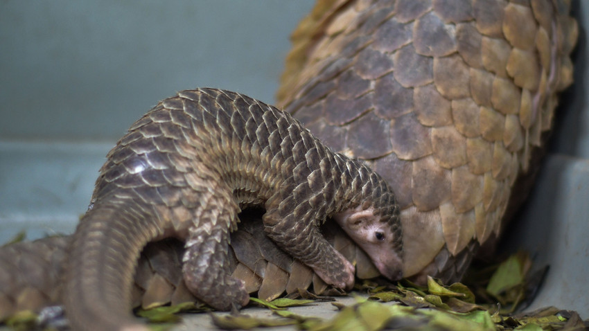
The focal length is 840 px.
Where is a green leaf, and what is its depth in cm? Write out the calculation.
Position in the image: (167, 312)
Edge pixels: (137, 314), (197, 307)
Size in pixels = sqrt((197 - 137)^2 + (314 - 307)^2) = 60 px
Physical size: about 3.4 cm
Distance from the camera = focal length * physical size / size in pixels = 840 * 3.4 / 60 = 47.6 cm
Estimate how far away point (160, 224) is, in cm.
47.4
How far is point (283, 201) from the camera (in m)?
0.526
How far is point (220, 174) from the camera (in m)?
0.504
